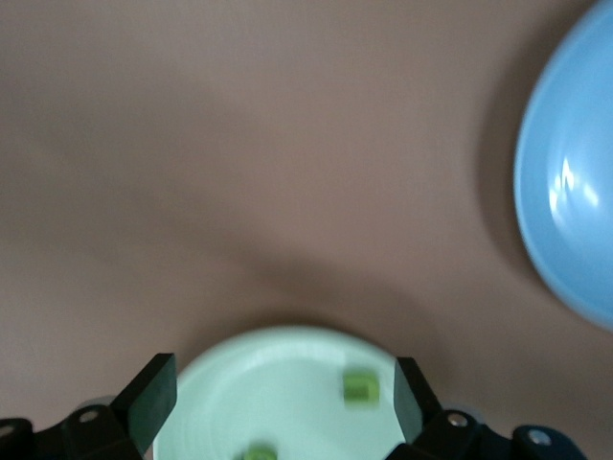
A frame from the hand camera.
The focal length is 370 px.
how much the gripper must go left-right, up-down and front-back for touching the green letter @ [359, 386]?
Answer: Move the gripper 4.3 cm right, 4.5 cm down and 7.6 cm forward.
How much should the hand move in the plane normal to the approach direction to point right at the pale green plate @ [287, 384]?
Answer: The in-plane displacement from the gripper axis to the pale green plate @ [287, 384] amounts to 0.4 cm left and 4.6 cm down.
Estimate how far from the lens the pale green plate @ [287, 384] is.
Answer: 24.7 cm, roughly.
